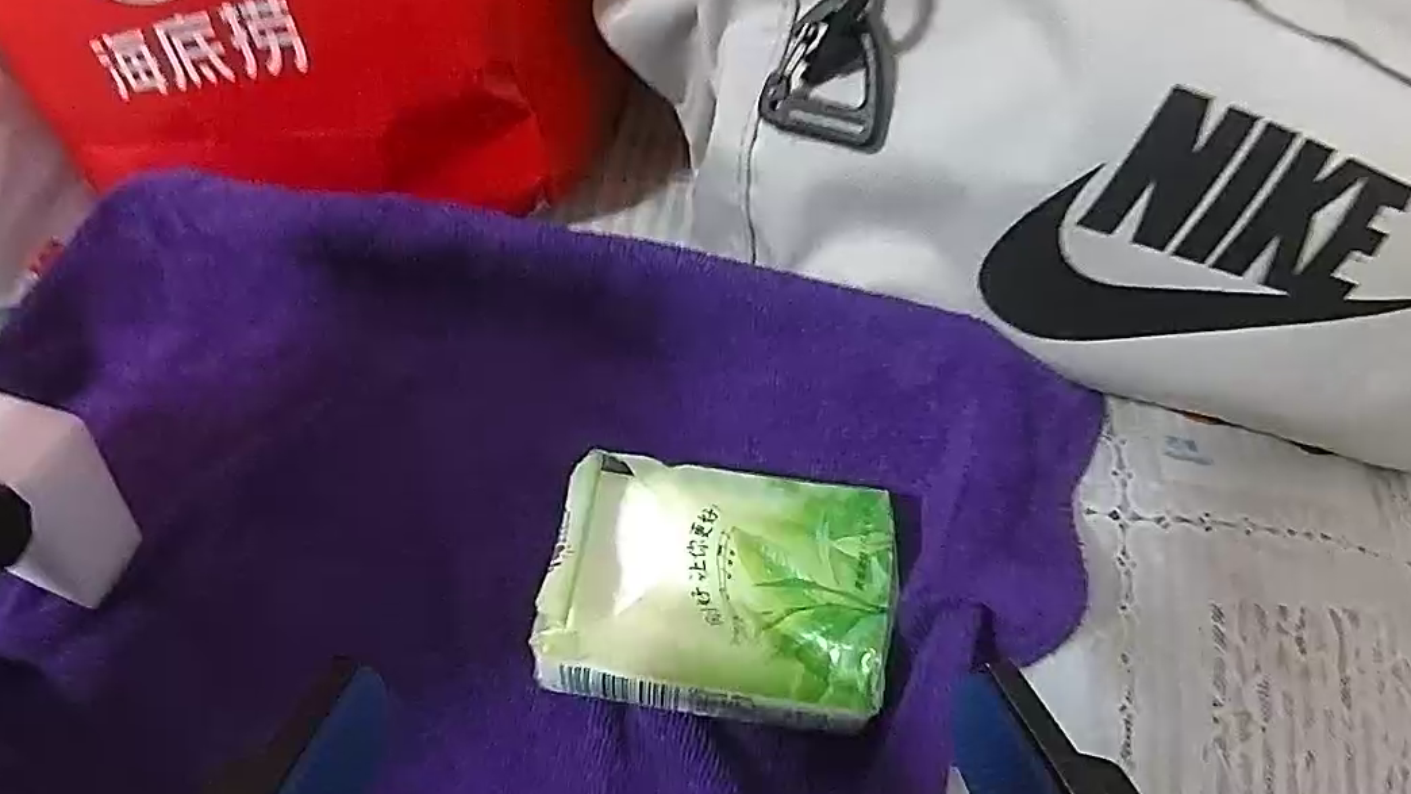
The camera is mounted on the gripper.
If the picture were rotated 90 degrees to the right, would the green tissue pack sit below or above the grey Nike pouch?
above
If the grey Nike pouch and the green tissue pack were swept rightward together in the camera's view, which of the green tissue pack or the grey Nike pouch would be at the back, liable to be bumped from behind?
the green tissue pack
